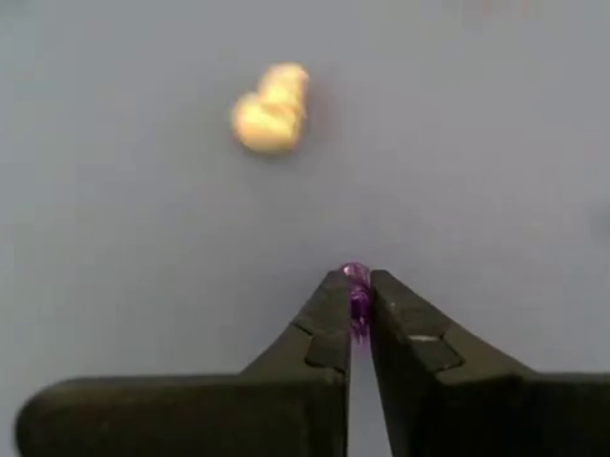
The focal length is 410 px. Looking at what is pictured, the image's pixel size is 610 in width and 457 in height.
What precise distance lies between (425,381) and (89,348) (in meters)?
0.092

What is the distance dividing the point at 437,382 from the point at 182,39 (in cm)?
10.8

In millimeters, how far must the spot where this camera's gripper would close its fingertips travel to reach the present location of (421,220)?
28

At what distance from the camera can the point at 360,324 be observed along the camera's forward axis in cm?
10.4

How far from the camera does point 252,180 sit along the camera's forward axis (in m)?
0.114

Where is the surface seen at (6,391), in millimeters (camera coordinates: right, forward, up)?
(-80, 113, -44)

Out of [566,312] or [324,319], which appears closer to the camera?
[324,319]

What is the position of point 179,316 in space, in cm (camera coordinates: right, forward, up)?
(-3.4, 11.3, -2.4)

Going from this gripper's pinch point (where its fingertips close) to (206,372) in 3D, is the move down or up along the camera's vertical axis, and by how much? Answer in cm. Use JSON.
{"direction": "down", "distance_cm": 2.1}

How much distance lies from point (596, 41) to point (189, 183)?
121 mm

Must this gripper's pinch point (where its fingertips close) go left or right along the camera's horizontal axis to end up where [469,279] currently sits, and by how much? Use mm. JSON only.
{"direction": "right", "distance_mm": 31}

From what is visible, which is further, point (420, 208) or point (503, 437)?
point (420, 208)

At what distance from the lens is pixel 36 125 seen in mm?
115

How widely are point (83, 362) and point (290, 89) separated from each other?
91mm

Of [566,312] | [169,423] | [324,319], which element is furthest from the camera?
[566,312]

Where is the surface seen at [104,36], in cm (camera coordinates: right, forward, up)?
(-5.6, 11.6, 5.4)

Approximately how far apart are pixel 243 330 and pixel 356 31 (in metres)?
0.089

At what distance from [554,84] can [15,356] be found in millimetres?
167

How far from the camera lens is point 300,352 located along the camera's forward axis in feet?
0.215

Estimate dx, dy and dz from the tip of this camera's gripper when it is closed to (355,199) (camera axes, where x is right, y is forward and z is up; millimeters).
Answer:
(0, 4, 26)

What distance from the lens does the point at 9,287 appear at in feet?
0.374

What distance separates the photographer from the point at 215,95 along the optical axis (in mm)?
115

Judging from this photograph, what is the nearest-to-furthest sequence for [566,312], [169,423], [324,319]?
[169,423] → [324,319] → [566,312]

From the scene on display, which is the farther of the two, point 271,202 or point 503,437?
point 271,202

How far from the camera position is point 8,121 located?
11.5 cm

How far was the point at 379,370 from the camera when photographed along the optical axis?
0.298 feet

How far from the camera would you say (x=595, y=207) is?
0.367ft
